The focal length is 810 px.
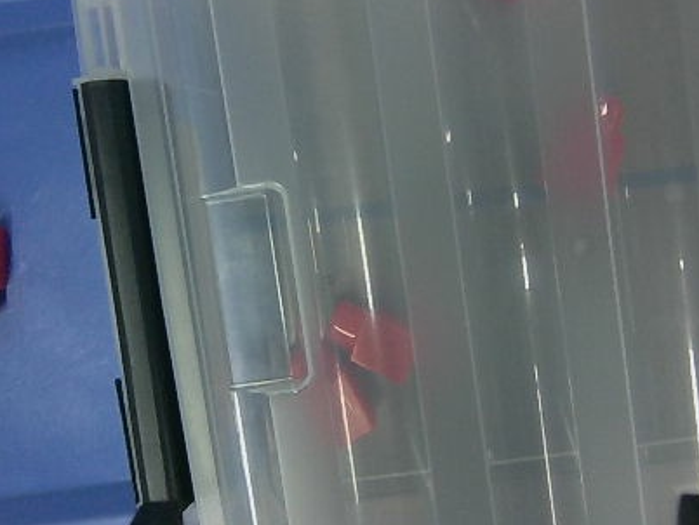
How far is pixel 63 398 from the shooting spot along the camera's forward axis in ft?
1.65

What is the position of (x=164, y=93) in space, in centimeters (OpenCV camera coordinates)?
(-7.0, -6.4, 30.5)

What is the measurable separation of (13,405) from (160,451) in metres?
0.23

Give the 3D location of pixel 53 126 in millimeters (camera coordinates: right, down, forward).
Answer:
(-177, -82, 481)

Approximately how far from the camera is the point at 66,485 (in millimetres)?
510

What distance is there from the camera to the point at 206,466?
31.7 centimetres

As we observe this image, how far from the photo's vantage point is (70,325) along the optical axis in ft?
1.63

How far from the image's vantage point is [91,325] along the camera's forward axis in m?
0.50

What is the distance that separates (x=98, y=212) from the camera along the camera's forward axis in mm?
305

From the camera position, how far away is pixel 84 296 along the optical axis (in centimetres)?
49.4

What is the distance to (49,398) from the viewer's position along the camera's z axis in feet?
1.65

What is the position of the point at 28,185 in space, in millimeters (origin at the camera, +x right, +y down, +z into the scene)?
(-193, -47, 486)

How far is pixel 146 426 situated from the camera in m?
0.31
